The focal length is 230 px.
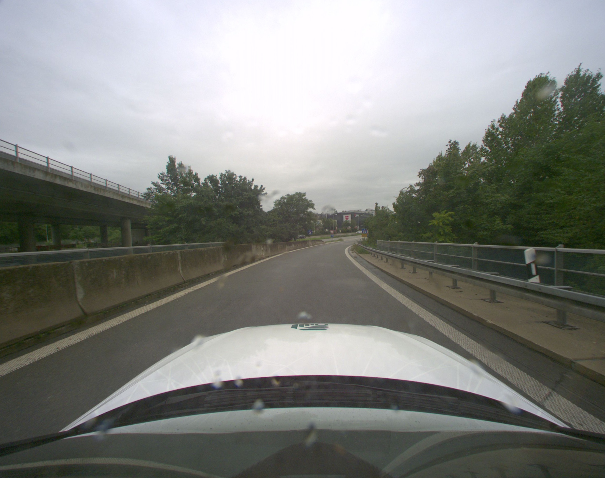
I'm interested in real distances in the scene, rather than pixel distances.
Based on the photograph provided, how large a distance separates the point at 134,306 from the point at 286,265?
7.73 meters

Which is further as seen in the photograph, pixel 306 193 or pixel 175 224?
pixel 306 193

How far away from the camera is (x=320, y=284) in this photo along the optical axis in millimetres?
7454

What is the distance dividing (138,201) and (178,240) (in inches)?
709

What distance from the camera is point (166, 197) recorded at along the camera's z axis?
18185mm

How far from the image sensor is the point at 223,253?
33.7 feet

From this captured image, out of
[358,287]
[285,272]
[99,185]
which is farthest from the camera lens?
[99,185]

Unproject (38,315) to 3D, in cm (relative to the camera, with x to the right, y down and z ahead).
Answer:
(-402, 115, 340)

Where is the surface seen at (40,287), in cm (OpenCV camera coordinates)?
(-408, 76, 347)

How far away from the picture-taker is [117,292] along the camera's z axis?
4811 mm

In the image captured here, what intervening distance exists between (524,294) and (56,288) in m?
7.71

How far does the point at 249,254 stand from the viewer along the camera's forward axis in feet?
44.5

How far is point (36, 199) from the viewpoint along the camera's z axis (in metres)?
19.3

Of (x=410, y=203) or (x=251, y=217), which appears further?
(x=251, y=217)

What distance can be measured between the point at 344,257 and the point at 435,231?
242 inches

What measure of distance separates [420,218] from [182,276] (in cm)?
1402

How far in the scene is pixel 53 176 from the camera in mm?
16673

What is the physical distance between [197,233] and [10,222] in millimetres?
48168

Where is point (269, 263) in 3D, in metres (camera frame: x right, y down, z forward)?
(-2.11, 1.46, 12.89)

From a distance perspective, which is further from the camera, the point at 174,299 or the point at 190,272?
the point at 190,272

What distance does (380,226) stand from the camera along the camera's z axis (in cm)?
2428

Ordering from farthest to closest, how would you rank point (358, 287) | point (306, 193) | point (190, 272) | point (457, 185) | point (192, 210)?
point (306, 193)
point (192, 210)
point (457, 185)
point (190, 272)
point (358, 287)

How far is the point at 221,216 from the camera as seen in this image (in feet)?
56.5
